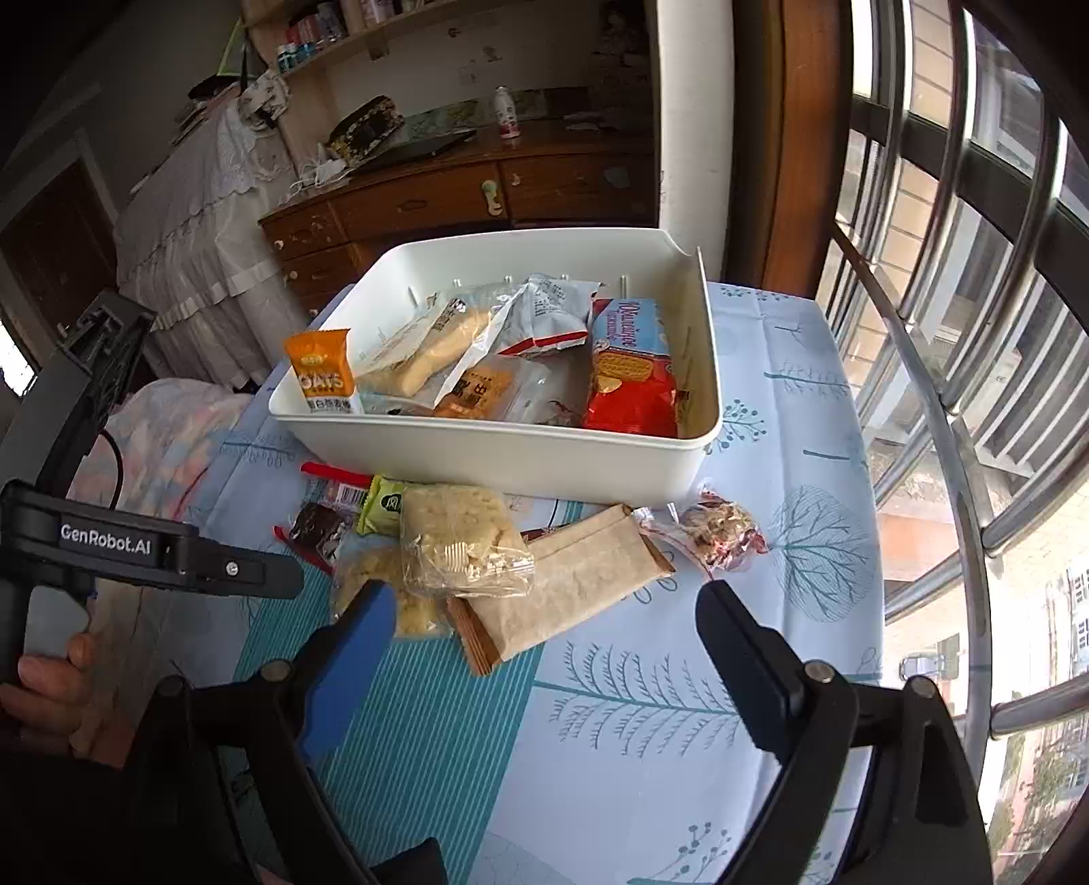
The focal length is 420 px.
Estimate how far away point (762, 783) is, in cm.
16.2
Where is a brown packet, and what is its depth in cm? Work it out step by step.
Location: (580, 586)
Edge pixels: (530, 542), (575, 625)
Size in pixels = √((575 − 530)² + (625 − 542)²) = 94 px
Actual size ≈ 5.4 cm
Depth = focal length × actual size ÷ size in pixels = 420 × 5.4 ÷ 94 = 24.1 cm
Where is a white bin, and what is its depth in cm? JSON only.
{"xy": [490, 448], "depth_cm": 23.6}
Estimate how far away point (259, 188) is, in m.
0.904
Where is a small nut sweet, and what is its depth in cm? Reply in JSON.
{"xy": [721, 534], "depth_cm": 21.8}
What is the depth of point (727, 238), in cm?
57.3
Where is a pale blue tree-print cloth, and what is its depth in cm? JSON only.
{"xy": [646, 687], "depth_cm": 21.0}
